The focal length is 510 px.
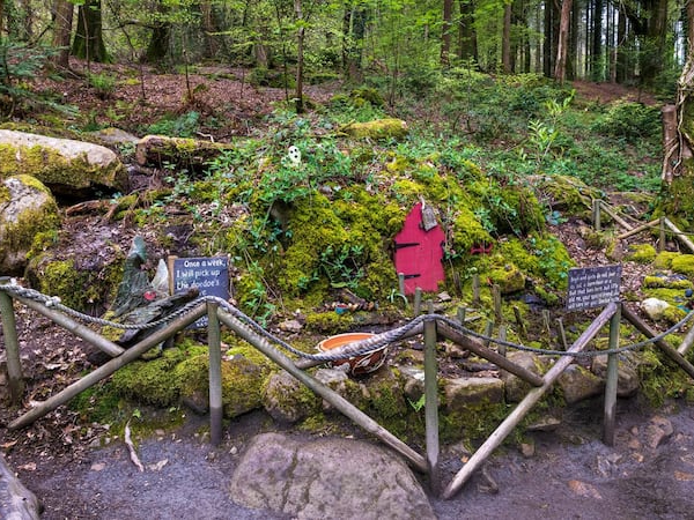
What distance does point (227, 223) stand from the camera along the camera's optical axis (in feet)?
18.7

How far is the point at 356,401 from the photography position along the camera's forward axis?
3878mm

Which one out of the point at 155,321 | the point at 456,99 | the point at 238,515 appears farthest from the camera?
the point at 456,99

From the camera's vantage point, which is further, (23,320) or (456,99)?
(456,99)

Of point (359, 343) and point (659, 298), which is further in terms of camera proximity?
point (659, 298)

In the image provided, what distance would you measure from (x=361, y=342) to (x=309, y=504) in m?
1.09

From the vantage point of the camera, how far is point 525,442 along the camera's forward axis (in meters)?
4.05

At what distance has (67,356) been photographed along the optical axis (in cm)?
453

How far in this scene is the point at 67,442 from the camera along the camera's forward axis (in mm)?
3876

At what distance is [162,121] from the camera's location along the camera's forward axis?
10.00 m

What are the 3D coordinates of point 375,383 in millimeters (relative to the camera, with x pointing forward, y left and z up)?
(4048, -231, -984)

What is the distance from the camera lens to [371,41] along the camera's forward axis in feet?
54.6

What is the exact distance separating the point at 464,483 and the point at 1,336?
4120 millimetres

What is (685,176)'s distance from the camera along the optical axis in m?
8.33

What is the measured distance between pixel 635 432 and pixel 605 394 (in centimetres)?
51

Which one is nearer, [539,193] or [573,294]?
[573,294]

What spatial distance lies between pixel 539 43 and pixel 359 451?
32.8 m

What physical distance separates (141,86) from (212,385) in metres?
11.0

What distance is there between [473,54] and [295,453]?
61.2 ft

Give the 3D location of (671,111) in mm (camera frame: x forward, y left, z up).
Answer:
(8529, -5666, 2595)

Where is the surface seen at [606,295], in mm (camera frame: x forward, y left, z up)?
(4436, -2341, -318)

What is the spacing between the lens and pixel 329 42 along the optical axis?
16223mm

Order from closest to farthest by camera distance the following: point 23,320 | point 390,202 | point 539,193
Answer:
point 23,320, point 390,202, point 539,193
